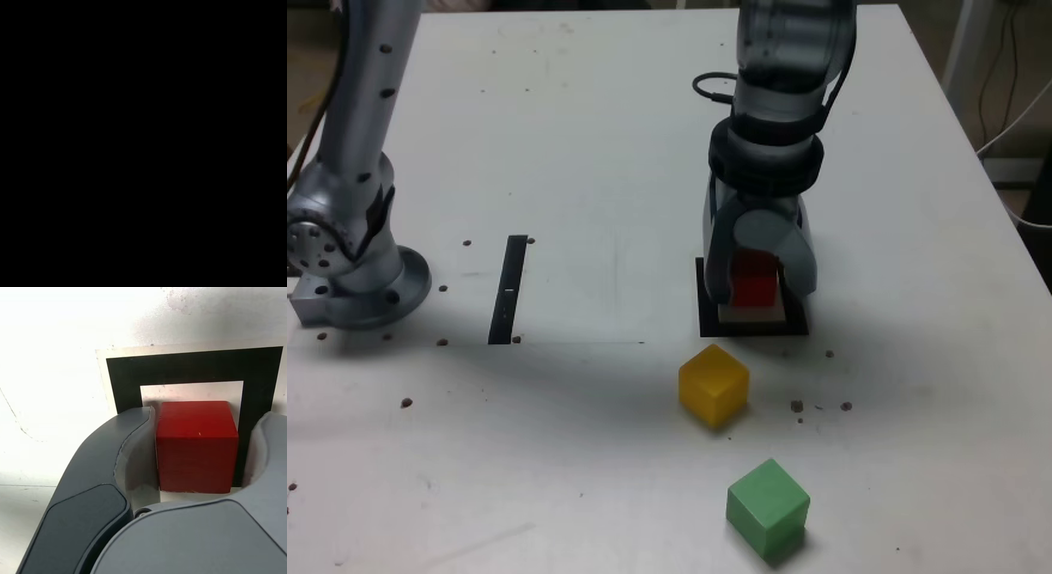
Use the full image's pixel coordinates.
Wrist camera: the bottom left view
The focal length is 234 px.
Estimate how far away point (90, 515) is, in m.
0.067
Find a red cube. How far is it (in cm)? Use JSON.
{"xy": [196, 443], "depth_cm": 11.5}
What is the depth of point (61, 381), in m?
0.150
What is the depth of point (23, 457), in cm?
19.3
